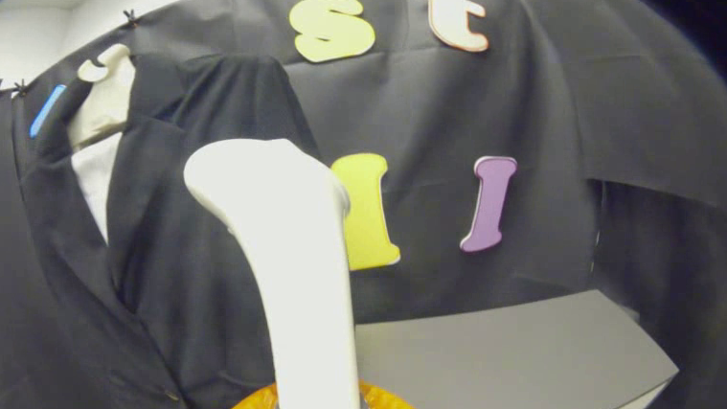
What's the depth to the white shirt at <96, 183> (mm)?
249
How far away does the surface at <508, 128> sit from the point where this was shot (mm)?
744
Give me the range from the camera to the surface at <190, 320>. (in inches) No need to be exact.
10
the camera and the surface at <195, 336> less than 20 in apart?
yes
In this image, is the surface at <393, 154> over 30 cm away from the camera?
yes
